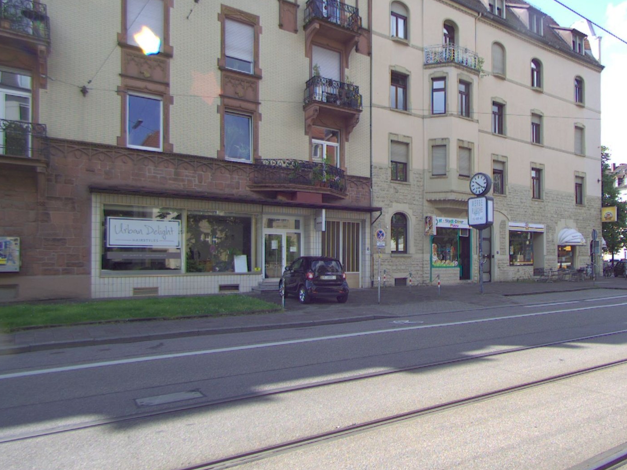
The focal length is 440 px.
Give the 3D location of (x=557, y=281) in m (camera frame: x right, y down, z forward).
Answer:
(13.78, 2.52, 23.69)

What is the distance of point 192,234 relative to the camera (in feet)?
74.8

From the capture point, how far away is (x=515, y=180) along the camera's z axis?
2668cm

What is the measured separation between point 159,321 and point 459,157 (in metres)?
17.7

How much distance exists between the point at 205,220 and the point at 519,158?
1922cm

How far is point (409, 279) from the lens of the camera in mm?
22198

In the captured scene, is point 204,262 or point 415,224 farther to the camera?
point 415,224

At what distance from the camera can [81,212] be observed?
1563cm

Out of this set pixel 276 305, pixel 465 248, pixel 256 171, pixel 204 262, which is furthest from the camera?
pixel 465 248

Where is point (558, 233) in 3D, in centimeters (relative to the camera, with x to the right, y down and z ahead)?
(1647, -12, 2834)

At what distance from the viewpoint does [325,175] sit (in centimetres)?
1886

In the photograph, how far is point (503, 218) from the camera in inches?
1022

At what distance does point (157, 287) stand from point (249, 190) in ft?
16.4

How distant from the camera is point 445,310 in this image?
13.6 metres

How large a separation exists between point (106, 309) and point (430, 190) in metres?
16.4

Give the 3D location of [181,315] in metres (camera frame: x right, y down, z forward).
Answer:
(-3.21, 1.93, 11.31)

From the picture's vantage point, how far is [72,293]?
15.4 m

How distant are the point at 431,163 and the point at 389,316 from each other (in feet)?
41.9

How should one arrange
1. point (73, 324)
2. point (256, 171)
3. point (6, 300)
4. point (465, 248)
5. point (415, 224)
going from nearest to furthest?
point (73, 324), point (6, 300), point (256, 171), point (415, 224), point (465, 248)

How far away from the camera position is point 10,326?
382 inches

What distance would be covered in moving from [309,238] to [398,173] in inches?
248

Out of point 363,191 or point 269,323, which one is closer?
point 269,323
